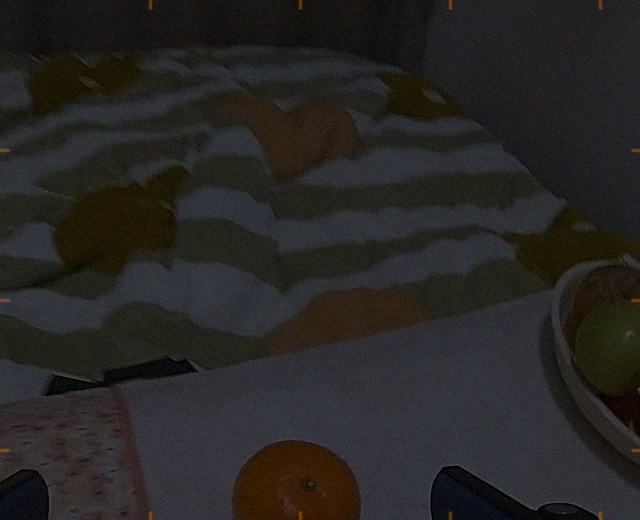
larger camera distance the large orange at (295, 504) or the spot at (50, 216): The spot at (50, 216)
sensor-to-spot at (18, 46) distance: 114.3 cm
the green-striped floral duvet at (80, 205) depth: 70.5 cm
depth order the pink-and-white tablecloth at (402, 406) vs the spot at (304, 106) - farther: The spot at (304, 106)
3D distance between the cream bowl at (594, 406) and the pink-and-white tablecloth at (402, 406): 11.8 cm
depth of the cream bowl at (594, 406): 32.5 cm
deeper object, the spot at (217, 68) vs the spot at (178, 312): The spot at (217, 68)
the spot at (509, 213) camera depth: 88.0 cm
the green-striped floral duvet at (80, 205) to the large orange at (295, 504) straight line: 57.5 cm
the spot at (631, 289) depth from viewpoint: 36.6 cm
